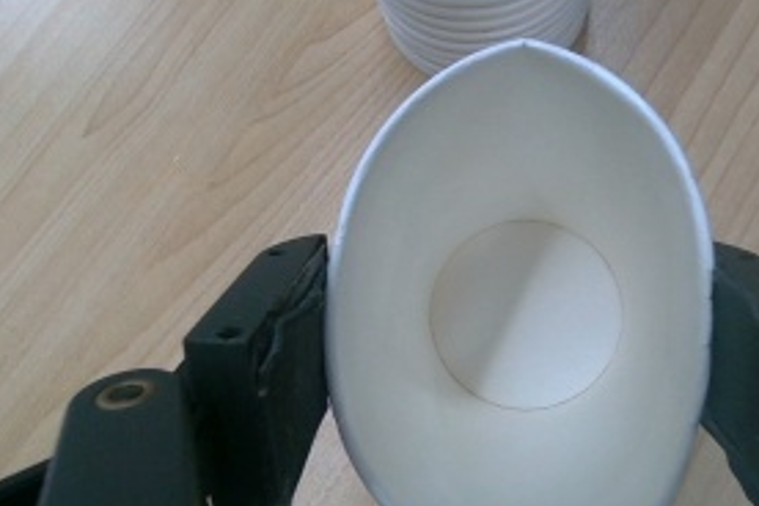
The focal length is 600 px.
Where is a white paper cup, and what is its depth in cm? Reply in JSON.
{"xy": [460, 6], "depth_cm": 16.5}
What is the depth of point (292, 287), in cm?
8.7
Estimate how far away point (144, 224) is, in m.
0.20
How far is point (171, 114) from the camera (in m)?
0.21
